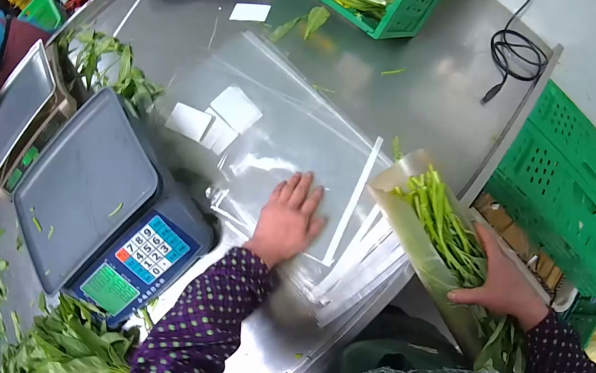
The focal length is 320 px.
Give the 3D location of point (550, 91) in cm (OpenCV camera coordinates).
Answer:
(76.6, -28.0, 69.5)

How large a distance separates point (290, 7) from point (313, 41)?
0.396 feet

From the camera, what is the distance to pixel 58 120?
563mm

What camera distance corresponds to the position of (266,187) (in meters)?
0.558

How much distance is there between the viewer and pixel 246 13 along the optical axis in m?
0.663

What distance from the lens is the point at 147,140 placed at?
1.724 feet

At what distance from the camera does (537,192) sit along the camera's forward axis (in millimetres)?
626

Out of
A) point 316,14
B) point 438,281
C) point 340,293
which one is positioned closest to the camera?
point 438,281

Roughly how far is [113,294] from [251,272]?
29.4 centimetres

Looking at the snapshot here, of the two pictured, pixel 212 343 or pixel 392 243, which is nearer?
pixel 212 343

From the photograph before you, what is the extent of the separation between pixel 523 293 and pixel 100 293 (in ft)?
2.180

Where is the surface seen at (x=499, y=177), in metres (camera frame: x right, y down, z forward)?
(0.493, -0.014, 0.659)

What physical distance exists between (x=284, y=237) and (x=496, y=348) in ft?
1.152

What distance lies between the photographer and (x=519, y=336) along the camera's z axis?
1.065 ft

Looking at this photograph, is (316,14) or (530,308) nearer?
(530,308)

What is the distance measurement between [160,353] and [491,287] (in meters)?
0.414

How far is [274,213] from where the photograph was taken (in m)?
0.495

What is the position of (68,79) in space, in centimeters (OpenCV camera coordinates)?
(-63.1, -26.5, 64.2)

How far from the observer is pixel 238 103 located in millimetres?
598

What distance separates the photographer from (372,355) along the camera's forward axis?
1.164 ft

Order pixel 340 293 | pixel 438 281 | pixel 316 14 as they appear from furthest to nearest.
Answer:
pixel 316 14, pixel 340 293, pixel 438 281

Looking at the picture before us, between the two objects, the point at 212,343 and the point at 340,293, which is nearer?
the point at 212,343

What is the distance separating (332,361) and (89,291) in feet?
1.430
